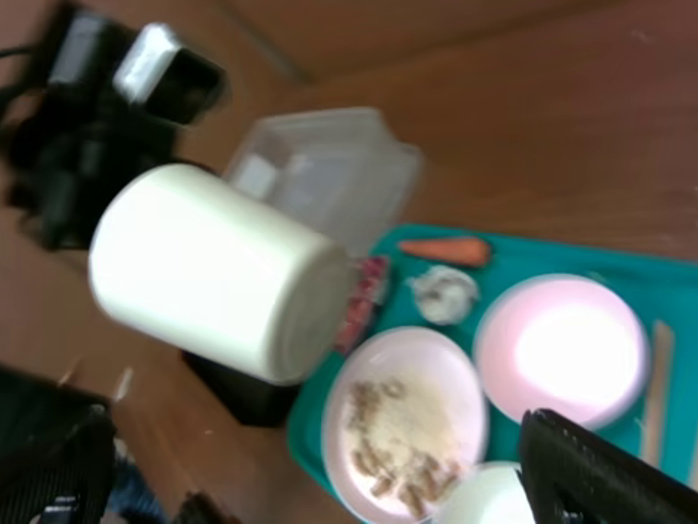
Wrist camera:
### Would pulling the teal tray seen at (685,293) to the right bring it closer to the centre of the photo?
No.

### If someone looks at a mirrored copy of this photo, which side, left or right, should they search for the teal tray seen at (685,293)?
Left.

